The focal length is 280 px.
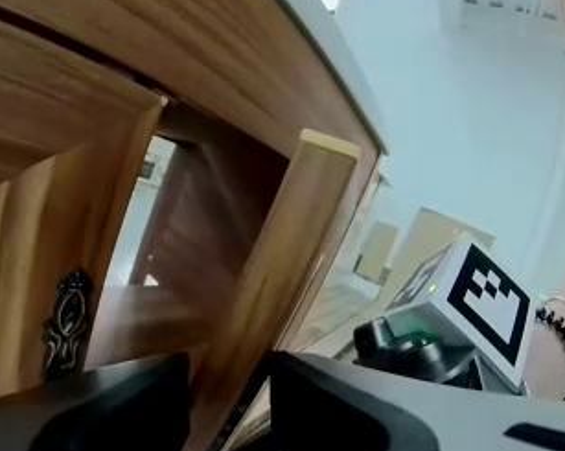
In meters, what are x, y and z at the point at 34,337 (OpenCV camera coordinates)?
(-0.104, 0.051, 0.086)

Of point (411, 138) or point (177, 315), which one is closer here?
point (177, 315)

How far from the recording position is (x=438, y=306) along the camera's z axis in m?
0.133

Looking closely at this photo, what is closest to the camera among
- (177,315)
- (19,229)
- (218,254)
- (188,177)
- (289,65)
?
(19,229)

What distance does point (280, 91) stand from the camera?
0.498ft

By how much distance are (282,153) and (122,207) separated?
0.107 m

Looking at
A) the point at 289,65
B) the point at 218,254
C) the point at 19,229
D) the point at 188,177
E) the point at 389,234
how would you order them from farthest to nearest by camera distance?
the point at 389,234 → the point at 188,177 → the point at 218,254 → the point at 289,65 → the point at 19,229

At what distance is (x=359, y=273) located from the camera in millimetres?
2276

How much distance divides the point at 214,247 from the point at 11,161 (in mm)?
386

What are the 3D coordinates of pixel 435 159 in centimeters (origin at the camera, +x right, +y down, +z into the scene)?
(126.0, -52.8, 216.7)

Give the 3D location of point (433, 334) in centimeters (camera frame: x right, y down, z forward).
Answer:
(8.3, 5.8, 14.2)

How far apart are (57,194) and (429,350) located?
0.602ft

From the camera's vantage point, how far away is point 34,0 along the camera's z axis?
0.048m

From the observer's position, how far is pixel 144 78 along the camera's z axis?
0.294 feet

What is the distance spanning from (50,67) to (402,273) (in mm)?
2353

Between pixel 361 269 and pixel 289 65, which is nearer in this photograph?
pixel 289 65

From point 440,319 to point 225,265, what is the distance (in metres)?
0.343

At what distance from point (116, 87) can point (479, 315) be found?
197mm

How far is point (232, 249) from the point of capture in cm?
42.9

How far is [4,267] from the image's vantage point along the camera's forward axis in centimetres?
7.1

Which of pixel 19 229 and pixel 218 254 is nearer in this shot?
pixel 19 229

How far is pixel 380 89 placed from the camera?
2409mm

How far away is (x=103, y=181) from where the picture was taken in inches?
3.63
